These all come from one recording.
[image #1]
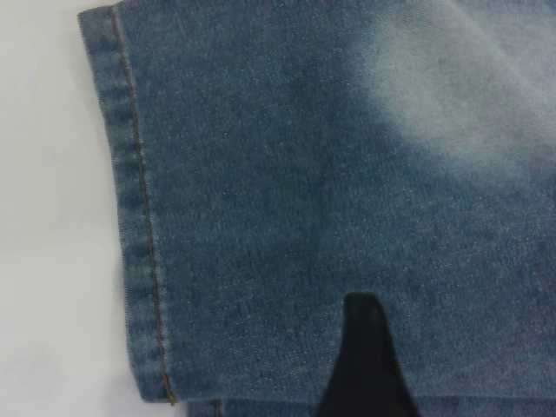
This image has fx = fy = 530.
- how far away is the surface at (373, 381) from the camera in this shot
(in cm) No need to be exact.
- From the lens, the surface at (373, 381) is about 9 cm away.
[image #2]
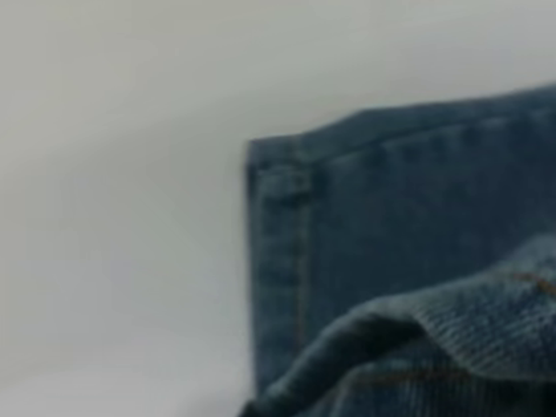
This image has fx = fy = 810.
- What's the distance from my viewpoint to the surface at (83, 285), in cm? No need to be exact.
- In this image, the depth of the surface at (83, 285) is roughly 30 cm.
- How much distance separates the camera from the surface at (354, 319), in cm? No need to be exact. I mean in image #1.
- Seen from the camera, the surface at (354, 319) lies at a depth of 11 cm.
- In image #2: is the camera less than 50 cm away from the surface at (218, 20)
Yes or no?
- Yes.
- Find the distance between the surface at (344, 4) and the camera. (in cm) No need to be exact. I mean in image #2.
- The distance from the camera to the surface at (344, 4) is 33 cm.
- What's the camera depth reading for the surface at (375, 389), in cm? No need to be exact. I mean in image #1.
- Relative to the camera, the surface at (375, 389) sits at a depth of 9 cm.
